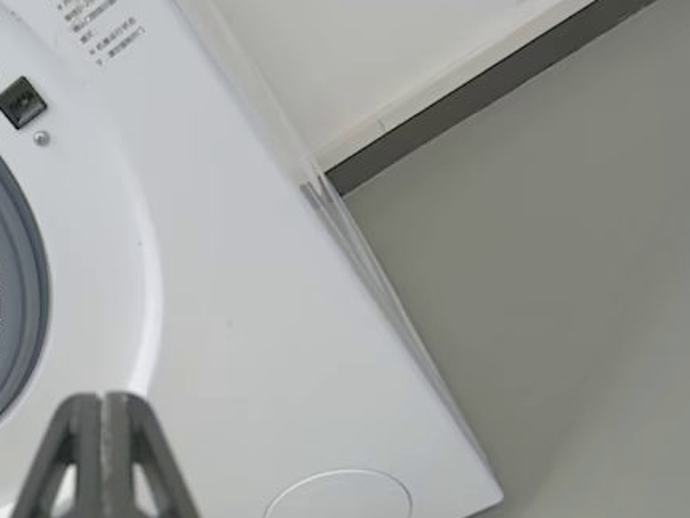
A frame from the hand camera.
Q: Camera distance of pixel column 104, row 182?
A: 454mm
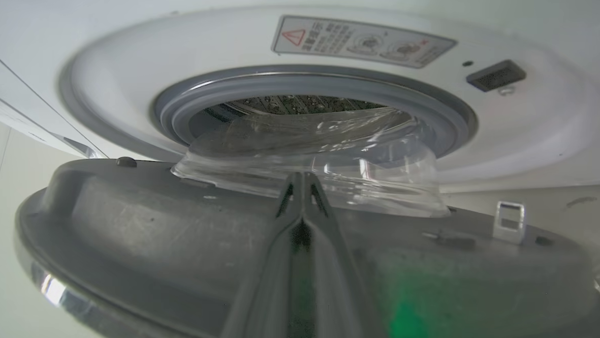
Q: Camera distance of pixel column 202, row 38?
A: 126mm
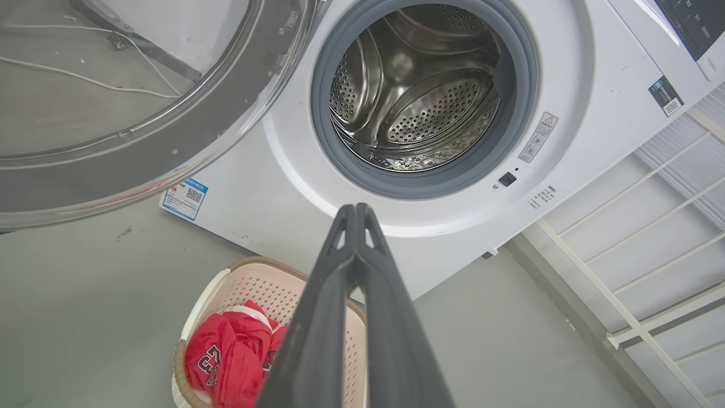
Q: Camera distance of the white rack near column 652, row 272?
A: 1571mm
